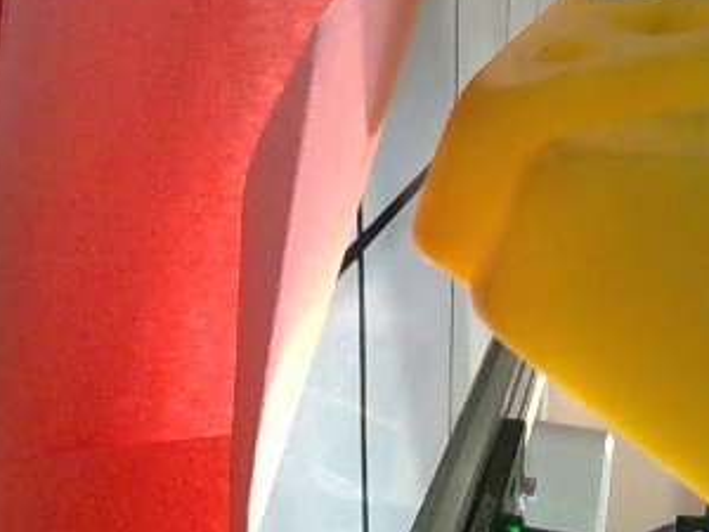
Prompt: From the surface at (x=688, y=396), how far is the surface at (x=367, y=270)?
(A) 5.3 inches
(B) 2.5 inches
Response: A

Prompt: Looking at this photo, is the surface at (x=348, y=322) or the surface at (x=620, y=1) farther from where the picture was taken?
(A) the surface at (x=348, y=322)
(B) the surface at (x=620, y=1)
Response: A

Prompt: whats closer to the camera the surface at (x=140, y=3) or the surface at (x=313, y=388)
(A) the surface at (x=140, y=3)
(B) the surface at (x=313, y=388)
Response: A

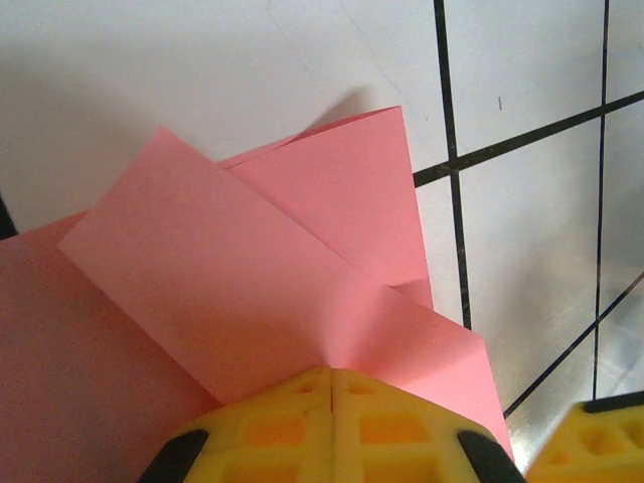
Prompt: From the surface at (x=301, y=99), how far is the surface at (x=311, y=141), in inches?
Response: 0.3 inches.

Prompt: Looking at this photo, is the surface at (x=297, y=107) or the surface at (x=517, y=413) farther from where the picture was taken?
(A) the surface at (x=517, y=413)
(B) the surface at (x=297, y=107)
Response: A

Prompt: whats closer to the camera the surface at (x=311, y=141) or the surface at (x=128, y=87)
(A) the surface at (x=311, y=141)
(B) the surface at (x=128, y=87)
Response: B

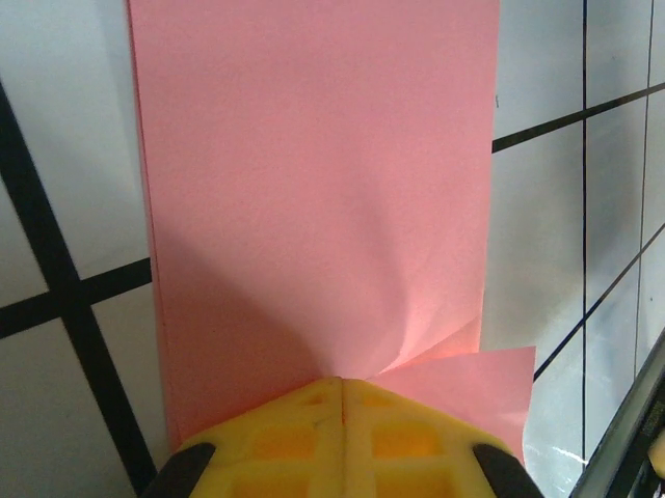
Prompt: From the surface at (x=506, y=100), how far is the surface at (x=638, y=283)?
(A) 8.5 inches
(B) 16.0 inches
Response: A

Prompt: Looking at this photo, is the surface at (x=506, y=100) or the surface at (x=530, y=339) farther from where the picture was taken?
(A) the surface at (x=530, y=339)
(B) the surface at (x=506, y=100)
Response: A

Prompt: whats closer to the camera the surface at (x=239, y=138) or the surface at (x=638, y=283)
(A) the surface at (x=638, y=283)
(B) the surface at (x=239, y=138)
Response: B

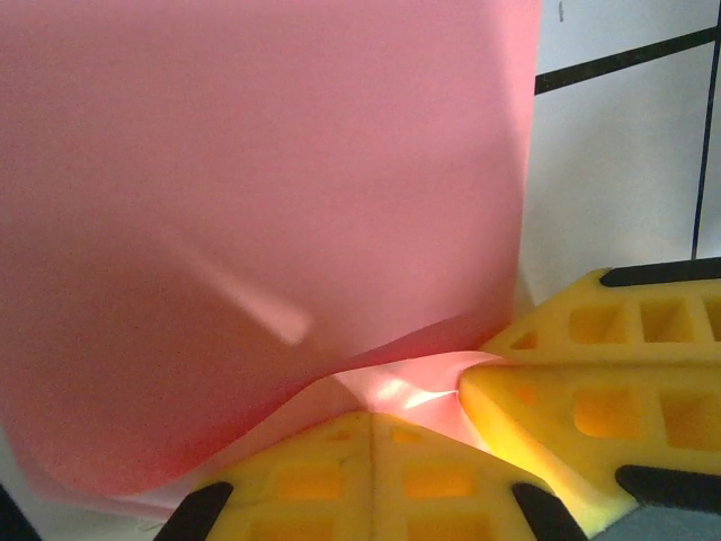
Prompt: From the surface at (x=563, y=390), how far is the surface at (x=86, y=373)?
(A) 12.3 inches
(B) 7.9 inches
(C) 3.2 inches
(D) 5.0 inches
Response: C

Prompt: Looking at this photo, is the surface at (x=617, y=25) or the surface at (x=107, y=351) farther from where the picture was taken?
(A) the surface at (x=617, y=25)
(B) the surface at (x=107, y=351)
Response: A

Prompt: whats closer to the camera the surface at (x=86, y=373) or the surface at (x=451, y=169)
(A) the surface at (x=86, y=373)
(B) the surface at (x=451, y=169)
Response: A

